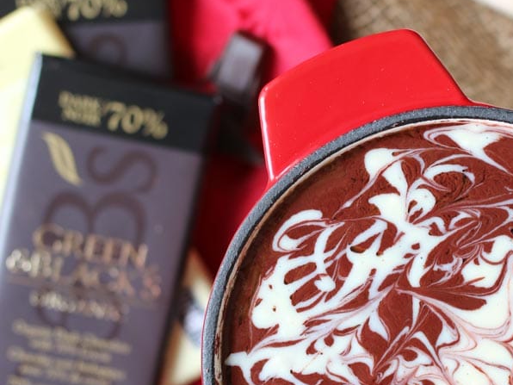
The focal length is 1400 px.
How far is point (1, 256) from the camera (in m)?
0.53
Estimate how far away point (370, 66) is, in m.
0.41
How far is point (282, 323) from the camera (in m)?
0.42
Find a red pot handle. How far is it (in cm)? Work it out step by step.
Location: (349, 93)
Edge pixels: (262, 127), (435, 59)
Size in pixels = √((435 − 262)² + (127 − 59)²) = 186 px
Actual size ≈ 5.5 cm
Depth = focal length × actual size / size in pixels = 1400 × 5.5 / 186 = 41.4 cm
